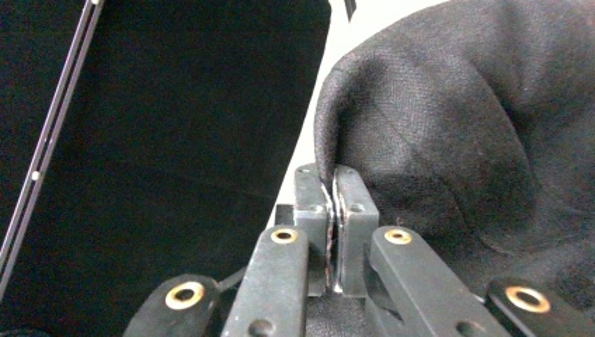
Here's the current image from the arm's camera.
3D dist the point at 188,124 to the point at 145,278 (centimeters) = 63.1
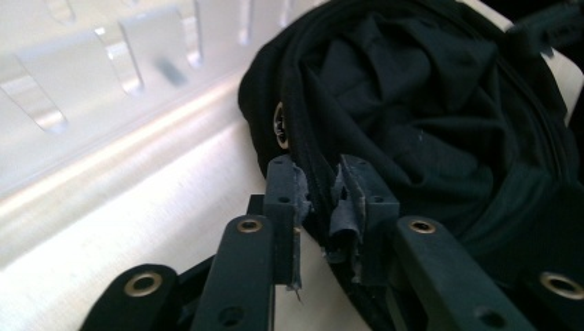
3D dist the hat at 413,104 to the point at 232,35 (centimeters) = 12.3
